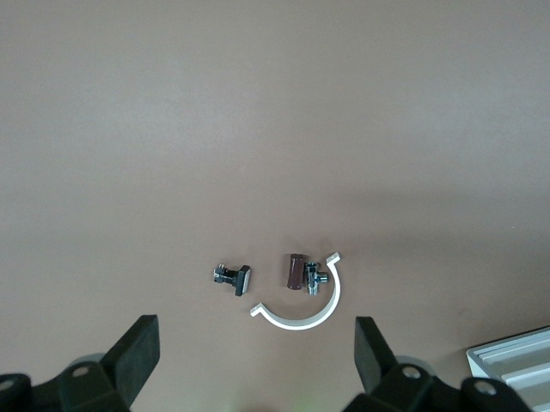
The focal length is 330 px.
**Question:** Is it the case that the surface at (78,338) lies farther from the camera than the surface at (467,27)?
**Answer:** yep

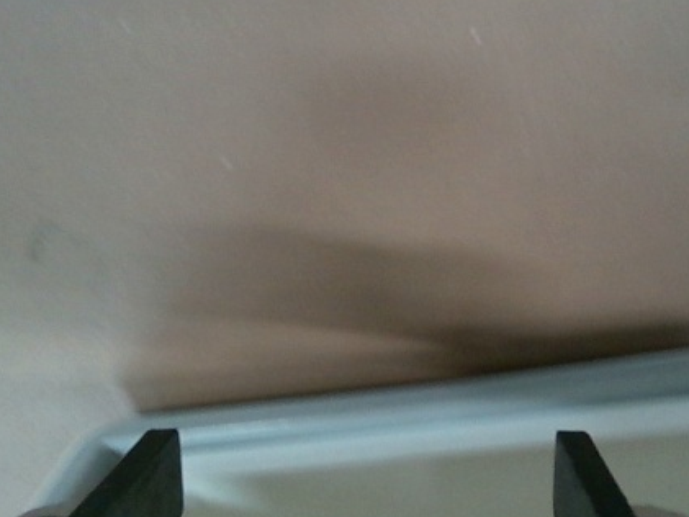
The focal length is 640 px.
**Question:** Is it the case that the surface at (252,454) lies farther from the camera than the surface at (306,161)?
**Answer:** yep

